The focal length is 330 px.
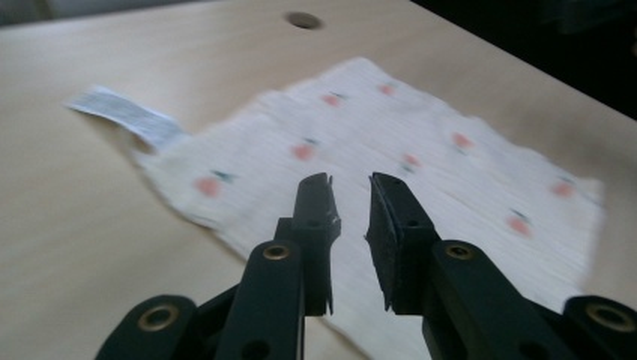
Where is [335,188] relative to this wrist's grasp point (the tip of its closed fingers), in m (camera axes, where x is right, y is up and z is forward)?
(0.003, 0.000, 0.129)

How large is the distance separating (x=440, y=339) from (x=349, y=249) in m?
0.146

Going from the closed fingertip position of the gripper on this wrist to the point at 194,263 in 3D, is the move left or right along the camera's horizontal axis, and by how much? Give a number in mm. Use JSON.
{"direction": "left", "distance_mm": 80}

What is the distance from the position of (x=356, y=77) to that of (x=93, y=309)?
0.303 meters

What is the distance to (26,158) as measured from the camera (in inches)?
8.00

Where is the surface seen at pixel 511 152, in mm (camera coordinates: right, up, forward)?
(192, 27, 319)

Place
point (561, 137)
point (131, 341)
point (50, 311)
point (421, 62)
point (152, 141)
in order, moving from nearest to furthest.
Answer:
point (131, 341) → point (50, 311) → point (152, 141) → point (561, 137) → point (421, 62)

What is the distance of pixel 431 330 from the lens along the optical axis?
0.222 feet

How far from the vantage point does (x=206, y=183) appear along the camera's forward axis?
0.220m

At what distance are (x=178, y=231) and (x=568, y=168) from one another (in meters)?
0.360

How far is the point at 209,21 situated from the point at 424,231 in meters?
0.378

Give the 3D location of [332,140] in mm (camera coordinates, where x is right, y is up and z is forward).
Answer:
(13, 33, 276)

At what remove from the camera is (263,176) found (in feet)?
0.768

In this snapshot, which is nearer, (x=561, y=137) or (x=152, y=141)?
(x=152, y=141)

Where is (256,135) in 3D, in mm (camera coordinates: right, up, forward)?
(-49, 35, 261)

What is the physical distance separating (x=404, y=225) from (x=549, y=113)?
1.384 feet

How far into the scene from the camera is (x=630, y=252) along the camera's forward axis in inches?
10.24

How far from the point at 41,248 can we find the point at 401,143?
0.263 meters

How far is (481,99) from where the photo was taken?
37.7cm

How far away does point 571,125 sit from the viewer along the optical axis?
382 millimetres

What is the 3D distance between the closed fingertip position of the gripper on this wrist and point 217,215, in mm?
120

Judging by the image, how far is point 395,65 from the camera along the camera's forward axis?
38.8 centimetres

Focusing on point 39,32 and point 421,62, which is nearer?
point 39,32

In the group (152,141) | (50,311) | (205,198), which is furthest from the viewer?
(152,141)

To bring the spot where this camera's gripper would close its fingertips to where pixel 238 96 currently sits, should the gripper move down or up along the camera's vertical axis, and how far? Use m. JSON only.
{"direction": "up", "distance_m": 0.080}

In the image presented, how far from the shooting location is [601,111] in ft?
1.397
